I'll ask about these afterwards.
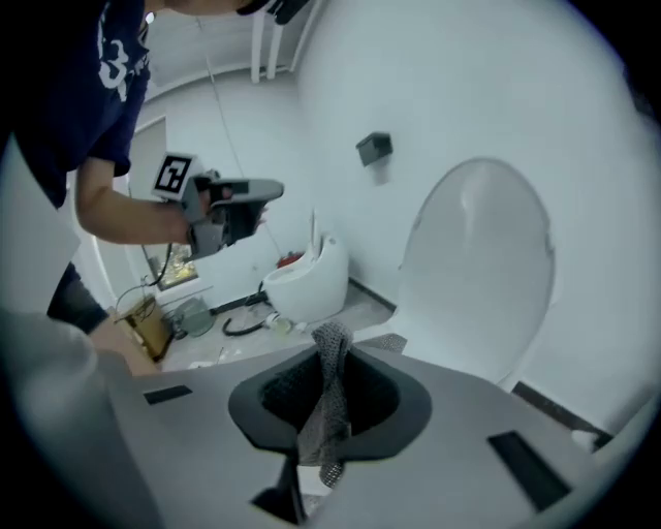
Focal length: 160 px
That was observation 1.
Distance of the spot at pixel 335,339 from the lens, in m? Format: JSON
{"estimate_m": 0.10}
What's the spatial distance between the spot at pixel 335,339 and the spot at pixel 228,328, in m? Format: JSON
{"estimate_m": 1.74}
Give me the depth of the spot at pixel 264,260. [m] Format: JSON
{"estimate_m": 1.75}
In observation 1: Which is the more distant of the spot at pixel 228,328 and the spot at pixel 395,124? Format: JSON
{"estimate": "spot at pixel 228,328"}
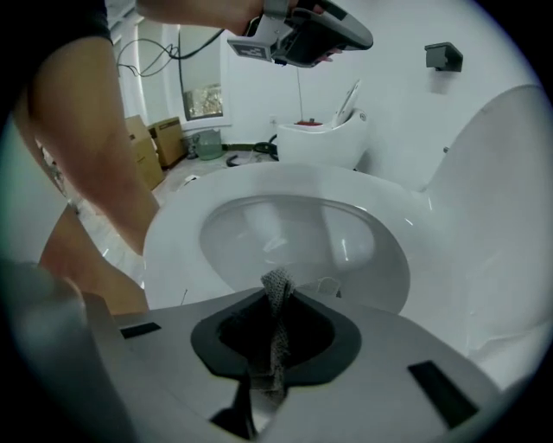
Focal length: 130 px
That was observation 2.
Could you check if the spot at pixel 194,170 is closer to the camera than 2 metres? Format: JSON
{"estimate": true}
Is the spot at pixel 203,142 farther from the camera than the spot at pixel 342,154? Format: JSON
{"estimate": true}
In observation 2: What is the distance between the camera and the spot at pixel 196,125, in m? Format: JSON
{"estimate_m": 1.44}
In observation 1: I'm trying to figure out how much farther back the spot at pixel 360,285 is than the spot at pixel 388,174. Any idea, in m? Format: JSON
{"estimate_m": 0.75}
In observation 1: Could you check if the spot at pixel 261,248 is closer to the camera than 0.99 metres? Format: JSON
{"estimate": false}
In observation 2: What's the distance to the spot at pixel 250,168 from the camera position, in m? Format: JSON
{"estimate_m": 0.24}
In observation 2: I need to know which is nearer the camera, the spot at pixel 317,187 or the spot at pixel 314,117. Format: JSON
{"estimate": "spot at pixel 317,187"}
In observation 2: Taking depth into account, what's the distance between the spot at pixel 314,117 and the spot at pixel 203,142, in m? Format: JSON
{"estimate_m": 1.35}
